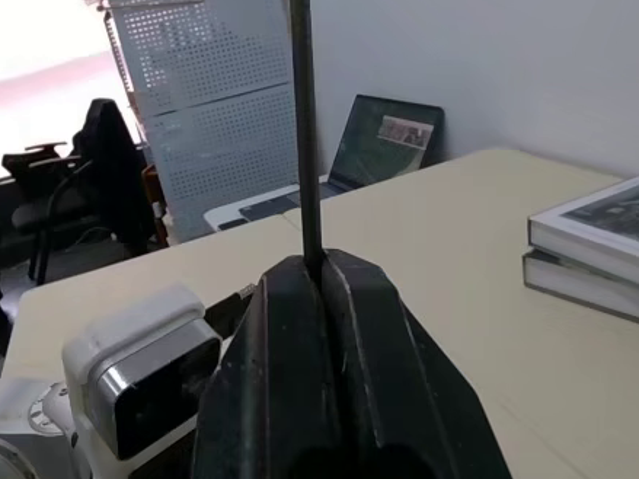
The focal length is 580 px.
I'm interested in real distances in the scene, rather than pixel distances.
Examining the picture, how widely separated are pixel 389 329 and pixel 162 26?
56.63 inches

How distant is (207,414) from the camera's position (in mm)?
65

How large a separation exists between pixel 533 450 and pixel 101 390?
0.293m

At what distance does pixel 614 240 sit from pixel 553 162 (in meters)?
0.349

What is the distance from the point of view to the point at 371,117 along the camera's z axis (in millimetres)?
1131

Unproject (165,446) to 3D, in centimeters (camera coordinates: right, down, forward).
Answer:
(-5.1, 6.9, 18.7)

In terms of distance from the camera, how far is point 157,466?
188mm

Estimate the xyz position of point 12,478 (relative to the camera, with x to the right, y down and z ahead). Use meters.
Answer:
(-0.124, 0.097, 0.222)

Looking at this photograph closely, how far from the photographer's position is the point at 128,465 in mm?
180

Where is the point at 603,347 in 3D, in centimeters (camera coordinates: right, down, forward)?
(21.0, 8.0, 45.3)

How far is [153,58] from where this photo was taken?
4.517 feet

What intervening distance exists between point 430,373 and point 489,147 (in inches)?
34.63

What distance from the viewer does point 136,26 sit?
1.340 m

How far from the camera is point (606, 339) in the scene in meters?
0.459

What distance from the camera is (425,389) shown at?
0.218 feet

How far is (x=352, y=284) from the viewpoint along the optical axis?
0.264 feet

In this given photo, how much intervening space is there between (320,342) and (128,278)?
0.694 metres
